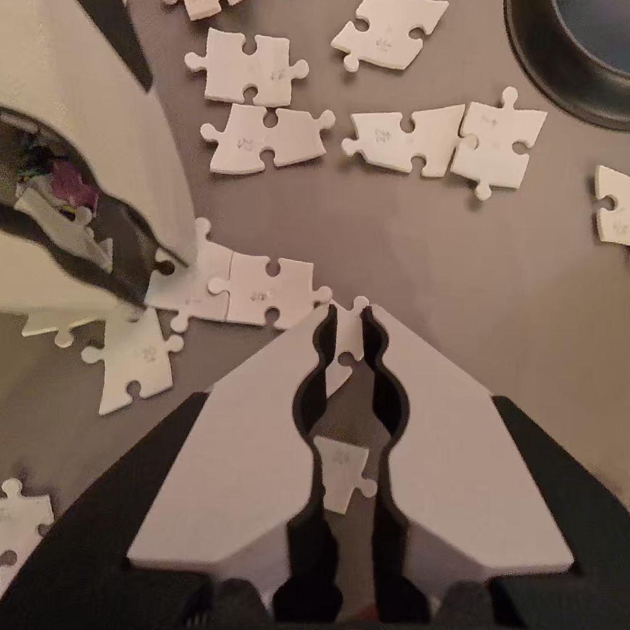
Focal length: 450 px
Q: For this image, is the camera closer to the surface at (297, 89) or not, when compared with the surface at (288, 481)?
A: No
Q: For this image, is the camera closer to the surface at (298, 116) or not, when compared with the surface at (621, 509)?
A: No
Q: If I'm looking through this camera, how far away is the surface at (593, 104)? Roughly is fine.
A: It's 0.15 m away.
